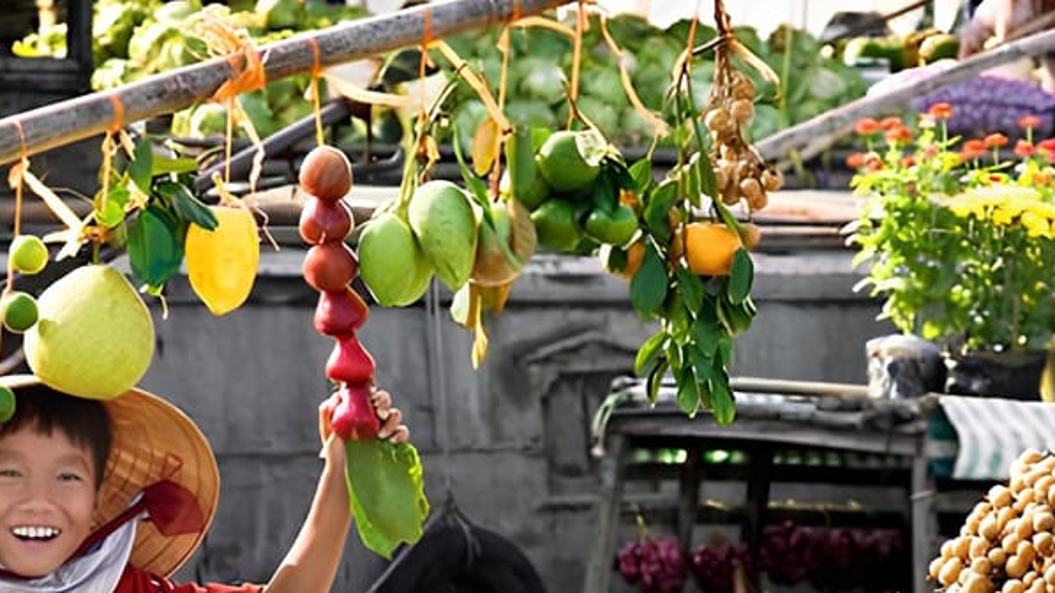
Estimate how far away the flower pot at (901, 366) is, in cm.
711.3
